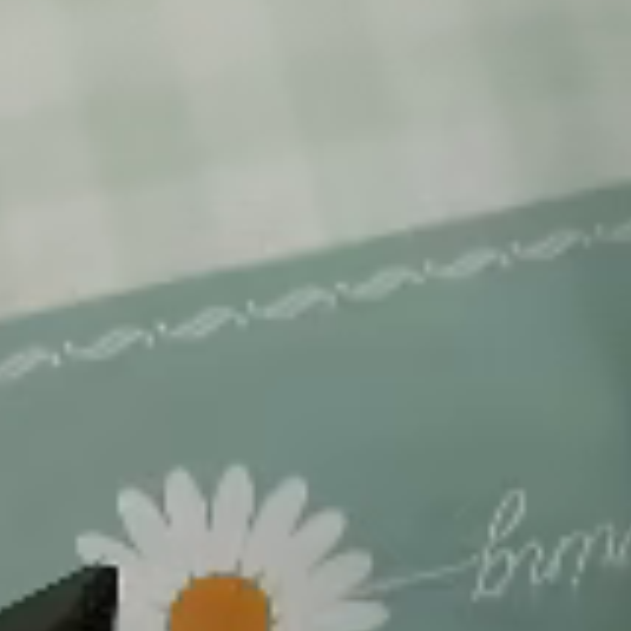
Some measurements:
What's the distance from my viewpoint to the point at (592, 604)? roughly 521 millimetres
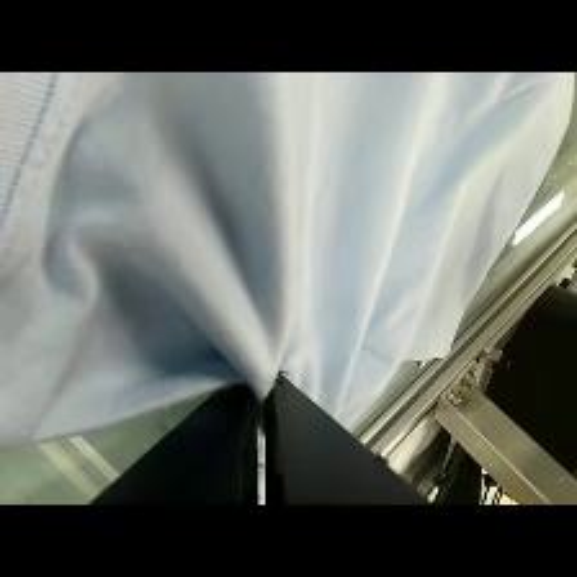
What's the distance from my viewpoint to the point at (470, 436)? roughly 348 millimetres
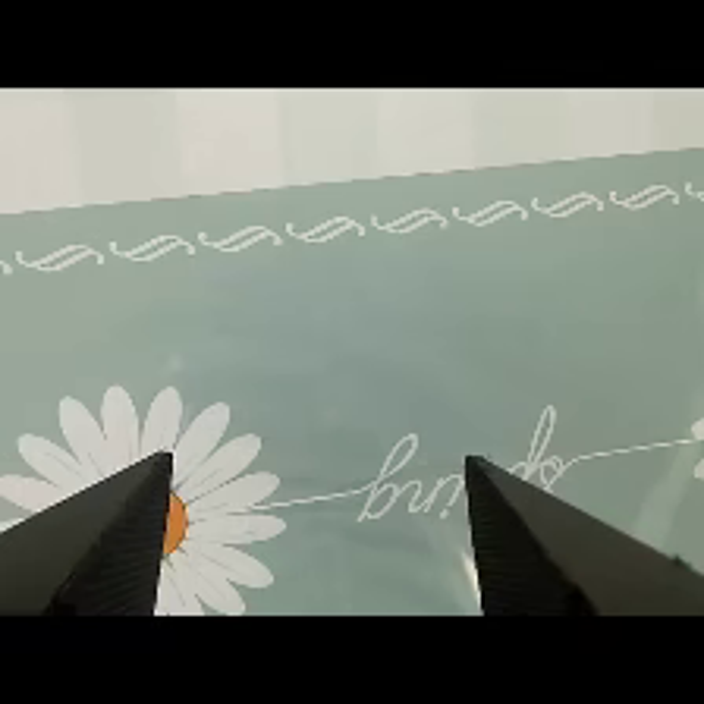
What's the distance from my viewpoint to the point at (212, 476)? roughly 316 millimetres
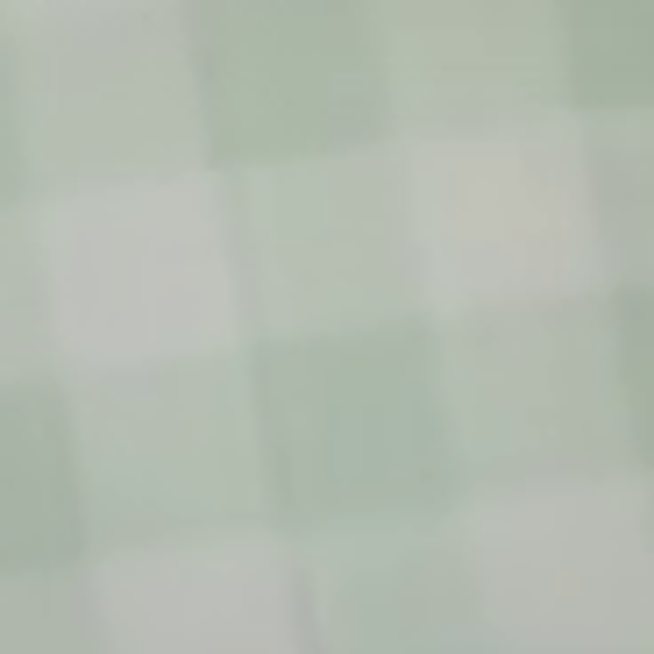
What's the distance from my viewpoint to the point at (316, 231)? roughly 365 millimetres
